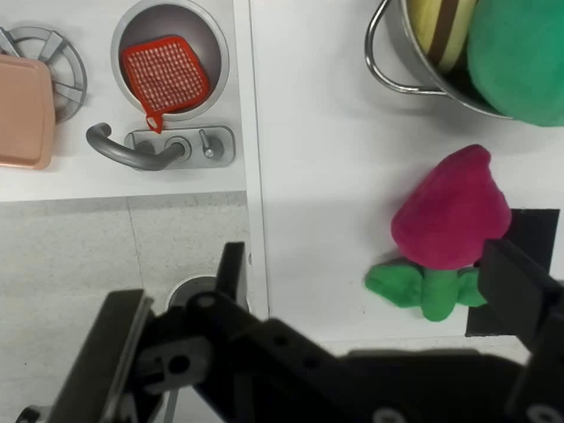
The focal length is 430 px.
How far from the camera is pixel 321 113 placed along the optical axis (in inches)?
9.82

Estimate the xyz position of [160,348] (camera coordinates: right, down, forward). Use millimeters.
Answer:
(-31, 35, 109)

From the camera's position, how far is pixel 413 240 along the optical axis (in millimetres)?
236

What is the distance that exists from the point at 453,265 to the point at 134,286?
107.2 centimetres

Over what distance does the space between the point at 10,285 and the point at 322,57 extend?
125.1 centimetres

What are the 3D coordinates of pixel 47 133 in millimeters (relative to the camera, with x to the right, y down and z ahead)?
(-324, -108, 599)

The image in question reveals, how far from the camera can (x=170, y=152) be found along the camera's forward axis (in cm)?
55.2

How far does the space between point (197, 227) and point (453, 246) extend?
3.110ft

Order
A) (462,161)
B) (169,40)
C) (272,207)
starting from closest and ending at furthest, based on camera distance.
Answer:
(462,161) < (272,207) < (169,40)

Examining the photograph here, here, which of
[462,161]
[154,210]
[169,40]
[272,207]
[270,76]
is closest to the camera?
[462,161]

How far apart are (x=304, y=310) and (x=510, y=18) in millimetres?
201

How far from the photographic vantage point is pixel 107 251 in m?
1.149

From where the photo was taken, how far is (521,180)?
260 mm

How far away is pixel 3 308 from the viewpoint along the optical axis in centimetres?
120.9

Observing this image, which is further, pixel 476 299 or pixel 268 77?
pixel 476 299

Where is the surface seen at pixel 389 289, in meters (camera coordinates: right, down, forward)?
(0.069, 0.050, 0.274)

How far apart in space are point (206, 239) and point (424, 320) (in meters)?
0.896

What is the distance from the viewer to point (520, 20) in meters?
0.156

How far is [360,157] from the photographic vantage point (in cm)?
25.7

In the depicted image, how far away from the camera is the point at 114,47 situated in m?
0.592

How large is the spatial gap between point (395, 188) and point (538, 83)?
11.4 centimetres

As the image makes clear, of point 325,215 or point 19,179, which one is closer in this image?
point 325,215

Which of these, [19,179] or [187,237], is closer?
[19,179]
